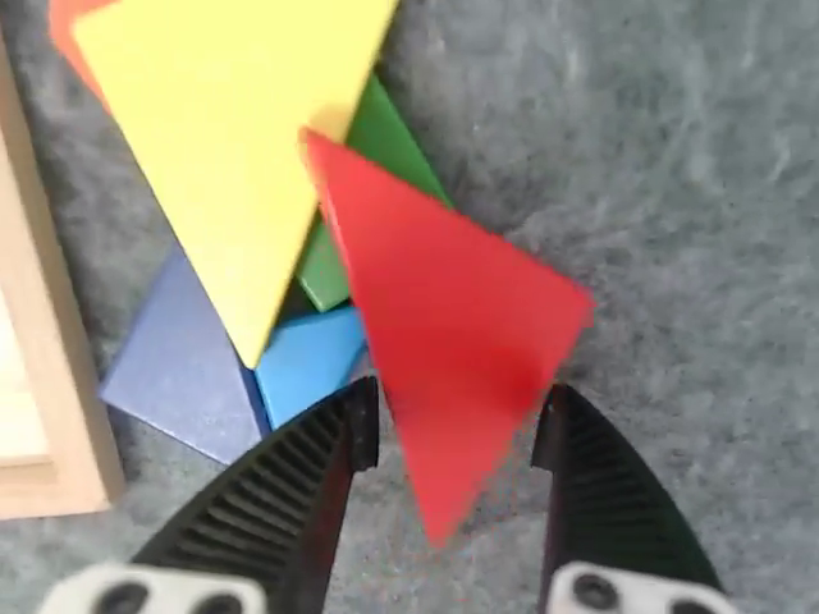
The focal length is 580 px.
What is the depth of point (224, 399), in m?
0.131
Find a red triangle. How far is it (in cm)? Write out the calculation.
Position in the image: (447, 308)
Edges: (368, 337), (560, 275)
Apparent size = √((560 − 368)² + (337 − 275)²) = 202 px
True size ≈ 3.9 cm
Distance = focal length × true size ÷ apparent size = 580 × 3.9 ÷ 202 = 11.2 cm
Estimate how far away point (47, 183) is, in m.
0.128
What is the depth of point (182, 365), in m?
0.128
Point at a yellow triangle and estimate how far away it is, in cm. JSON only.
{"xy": [229, 142], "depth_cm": 11.2}
